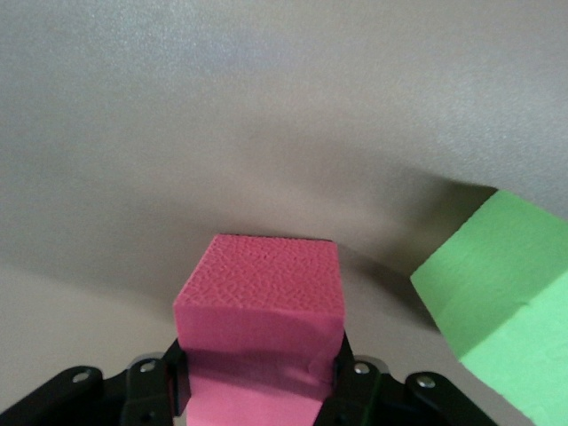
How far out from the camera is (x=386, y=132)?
0.15m

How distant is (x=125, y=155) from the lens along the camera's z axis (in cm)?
16.5

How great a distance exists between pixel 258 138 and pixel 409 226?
84mm

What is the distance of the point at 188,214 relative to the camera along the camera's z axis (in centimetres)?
17.3

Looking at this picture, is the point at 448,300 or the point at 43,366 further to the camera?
the point at 43,366

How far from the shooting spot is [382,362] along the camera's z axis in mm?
189

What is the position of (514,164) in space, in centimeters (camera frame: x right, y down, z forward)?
(10.3, -2.3, 15.4)

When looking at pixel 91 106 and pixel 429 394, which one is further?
pixel 91 106

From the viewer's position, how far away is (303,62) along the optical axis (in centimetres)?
14.6

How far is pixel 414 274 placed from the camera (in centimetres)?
17.3

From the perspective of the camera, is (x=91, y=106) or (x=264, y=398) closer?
(x=264, y=398)

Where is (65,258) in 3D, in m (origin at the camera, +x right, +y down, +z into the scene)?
(-0.121, 0.023, 0.187)

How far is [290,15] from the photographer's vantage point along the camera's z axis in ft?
0.46

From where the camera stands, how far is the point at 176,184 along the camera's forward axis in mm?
168

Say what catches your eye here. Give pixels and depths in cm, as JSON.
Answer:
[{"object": "green cube", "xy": [497, 302], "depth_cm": 12.0}, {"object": "pink cube", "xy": [256, 298], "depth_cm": 12.5}]

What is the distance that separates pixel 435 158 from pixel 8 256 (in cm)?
22.9

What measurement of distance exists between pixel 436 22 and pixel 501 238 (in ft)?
0.30

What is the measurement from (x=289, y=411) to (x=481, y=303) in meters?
0.09
